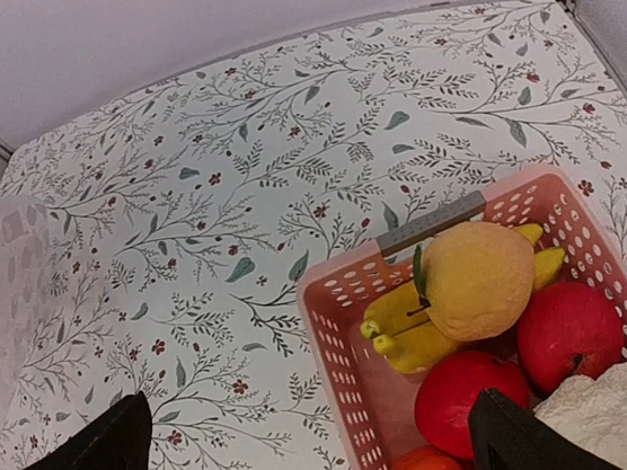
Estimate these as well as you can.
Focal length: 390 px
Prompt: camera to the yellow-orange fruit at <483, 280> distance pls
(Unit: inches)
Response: 7.9 inches or so.

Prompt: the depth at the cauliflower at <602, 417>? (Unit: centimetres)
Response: That's 14.2 centimetres.

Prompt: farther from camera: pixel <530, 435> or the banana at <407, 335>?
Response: I think the banana at <407, 335>.

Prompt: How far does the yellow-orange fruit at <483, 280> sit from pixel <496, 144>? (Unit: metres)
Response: I'd say 0.206 metres.

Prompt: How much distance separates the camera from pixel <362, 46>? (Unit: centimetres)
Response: 46.3 centimetres.

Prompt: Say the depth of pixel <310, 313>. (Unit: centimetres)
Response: Approximately 25.3 centimetres.

